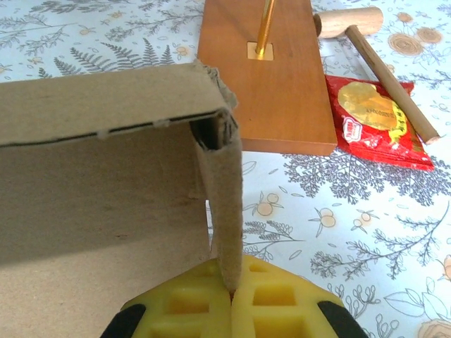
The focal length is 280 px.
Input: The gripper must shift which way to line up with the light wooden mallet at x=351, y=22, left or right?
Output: right
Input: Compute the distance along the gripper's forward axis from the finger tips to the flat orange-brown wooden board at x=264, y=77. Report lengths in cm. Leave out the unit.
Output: 19.1
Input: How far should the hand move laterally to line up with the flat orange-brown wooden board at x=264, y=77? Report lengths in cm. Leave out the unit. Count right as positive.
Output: 3.4
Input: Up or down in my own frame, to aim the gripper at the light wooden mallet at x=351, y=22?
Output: up
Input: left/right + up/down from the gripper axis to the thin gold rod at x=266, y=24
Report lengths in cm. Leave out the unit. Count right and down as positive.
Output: (3.5, -8.5)
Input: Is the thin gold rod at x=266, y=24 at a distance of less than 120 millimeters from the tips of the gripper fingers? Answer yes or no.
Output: no
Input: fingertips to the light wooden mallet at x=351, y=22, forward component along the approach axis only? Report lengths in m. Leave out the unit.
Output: 0.260
